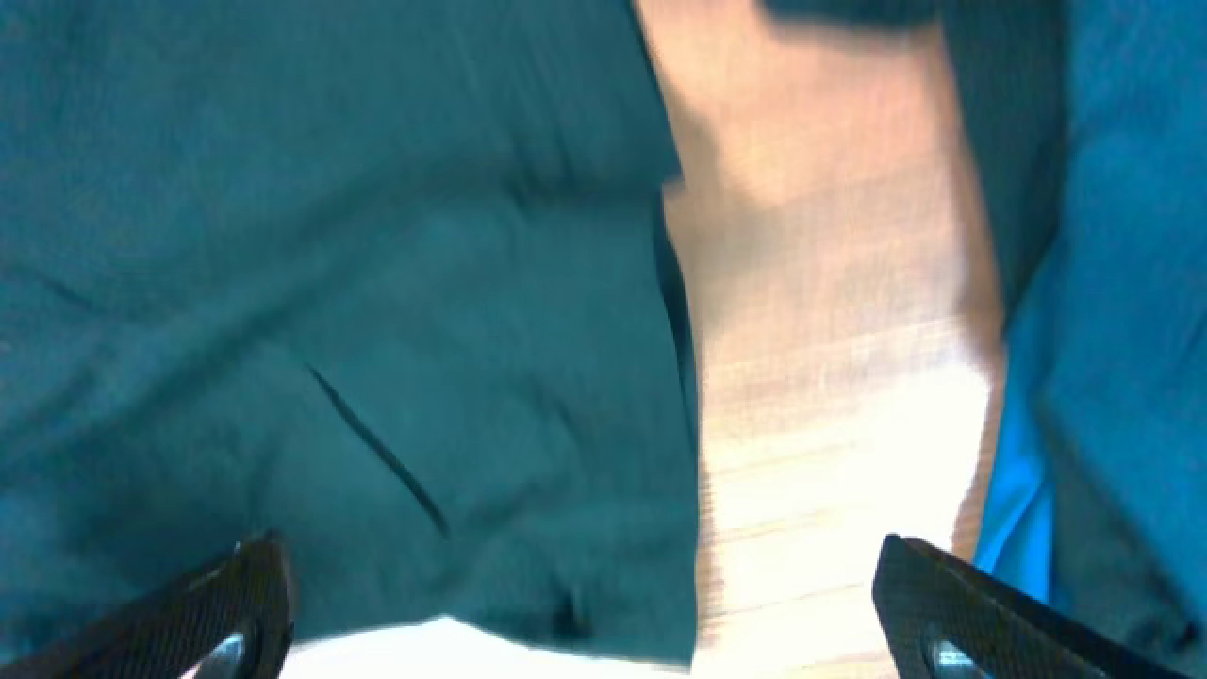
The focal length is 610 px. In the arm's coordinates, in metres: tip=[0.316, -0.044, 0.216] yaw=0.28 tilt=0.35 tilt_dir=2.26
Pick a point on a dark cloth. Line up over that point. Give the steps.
Dark cloth: at (346, 340)
Spot straight below the gripper: (662, 358)
Offset right in the image ≈ -0.182 m
Offset up in the image ≈ 0.005 m
Image right, in the arm's axes = (cos(yaw), sin(yaw)) = (cos(0.28), sin(0.28)) = (0.961, 0.276)
Image up, in the arm's axes = (-sin(yaw), cos(yaw)) = (-0.276, 0.961)
Move = offset right × image right + offset up × image up = -0.182 × (0.961, 0.276) + 0.005 × (-0.276, 0.961) = (-0.176, -0.045) m
New position = tip + move = (0.316, -0.044) + (-0.176, -0.045) = (0.140, -0.089) m
Length of the move = √((-0.176)² + (-0.045)²) = 0.182 m
Lined up before the move (within 0.02 m)? 0.182 ≥ 0.02, so no
